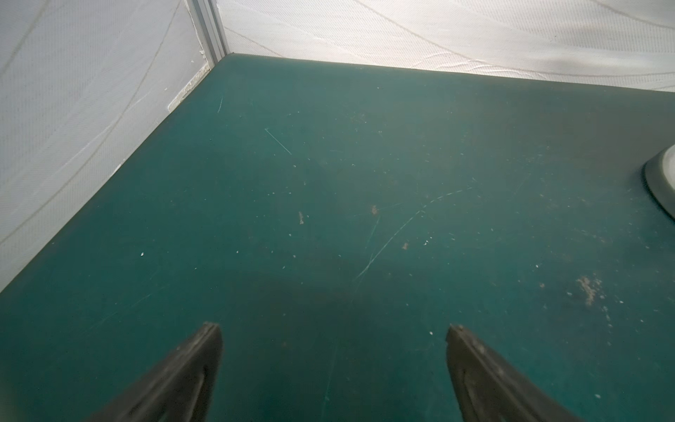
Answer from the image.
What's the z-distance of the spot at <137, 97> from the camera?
About 30.3 centimetres.
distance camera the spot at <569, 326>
About 14.9 centimetres.
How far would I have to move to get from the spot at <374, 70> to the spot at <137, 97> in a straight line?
About 32.1 centimetres.
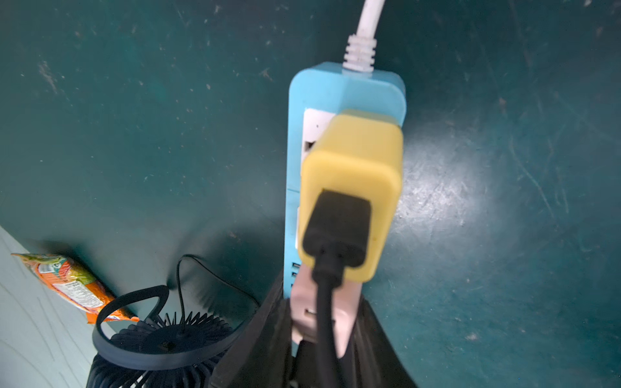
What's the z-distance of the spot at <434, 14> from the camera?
About 9.3 centimetres.
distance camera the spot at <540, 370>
About 17.1 centimetres.
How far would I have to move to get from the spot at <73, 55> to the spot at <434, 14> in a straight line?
About 24.1 centimetres.
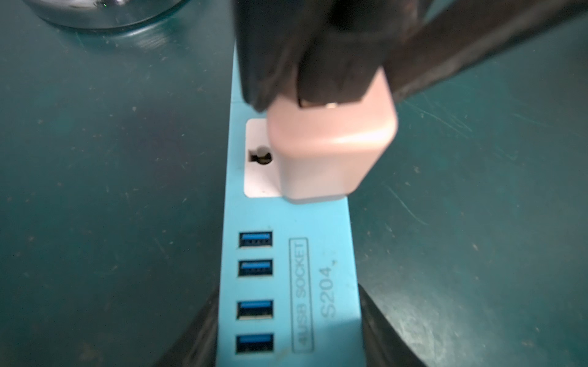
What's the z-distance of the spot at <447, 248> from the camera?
About 10.2 centimetres.
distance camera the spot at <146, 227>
About 10.2 centimetres.
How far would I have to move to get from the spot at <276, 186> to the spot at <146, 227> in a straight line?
About 7.2 centimetres.
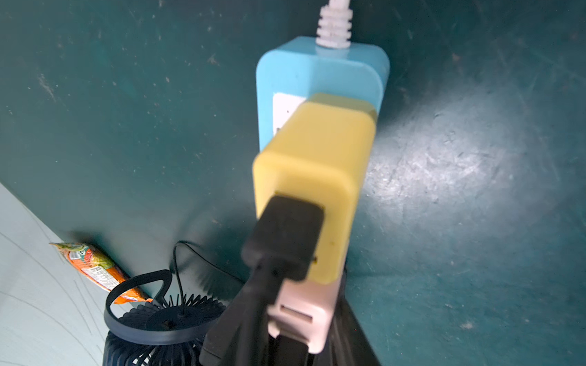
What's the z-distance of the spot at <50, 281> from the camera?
About 48.2 centimetres.
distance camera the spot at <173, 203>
About 22.9 centimetres.
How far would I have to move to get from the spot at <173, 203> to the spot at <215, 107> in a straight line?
About 12.2 centimetres.
